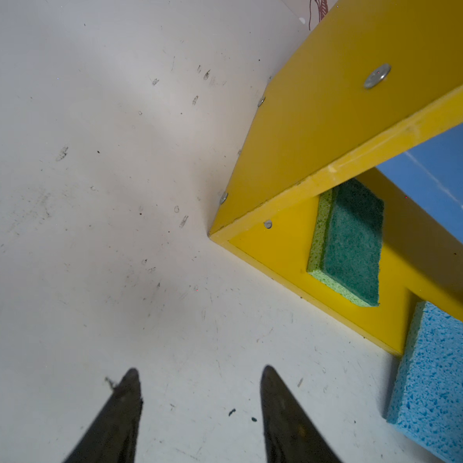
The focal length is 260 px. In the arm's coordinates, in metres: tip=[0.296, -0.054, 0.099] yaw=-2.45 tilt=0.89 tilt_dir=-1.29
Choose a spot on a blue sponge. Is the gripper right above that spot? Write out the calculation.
Blue sponge: at (446, 379)
Spot straight below the gripper: (135, 355)
Error right in the picture ≈ 0.285 m
Error up in the picture ≈ -0.029 m
Picture right, in the arm's axes = (cos(yaw), sin(yaw)) = (cos(-2.45), sin(-2.45)) = (-0.770, -0.638)
Picture up, in the arm's axes = (-sin(yaw), cos(yaw)) = (0.638, -0.770)
Move = error right × picture right + error up × picture up = 0.285 × (-0.770, -0.638) + (-0.029) × (0.638, -0.770) = (-0.238, -0.159) m
New position = tip + move = (0.296, -0.054) + (-0.238, -0.159) = (0.058, -0.213) m
Distance to move = √((-0.238)² + (-0.159)²) = 0.286 m
Lined up (within 0.02 m)? 0.286 ≥ 0.02, so no
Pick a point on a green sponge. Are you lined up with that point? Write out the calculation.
Green sponge: at (347, 236)
Spot straight below the gripper: (135, 355)
Error right in the picture ≈ 0.185 m
Error up in the picture ≈ 0.090 m
Picture right, in the arm's axes = (cos(yaw), sin(yaw)) = (cos(-2.45), sin(-2.45)) = (-0.770, -0.638)
Picture up, in the arm's axes = (-sin(yaw), cos(yaw)) = (0.638, -0.770)
Move = error right × picture right + error up × picture up = 0.185 × (-0.770, -0.638) + 0.090 × (0.638, -0.770) = (-0.085, -0.187) m
New position = tip + move = (0.296, -0.054) + (-0.085, -0.187) = (0.211, -0.241) m
Distance to move = √((-0.085)² + (-0.187)²) = 0.205 m
Lined up (within 0.02 m)? 0.205 ≥ 0.02, so no
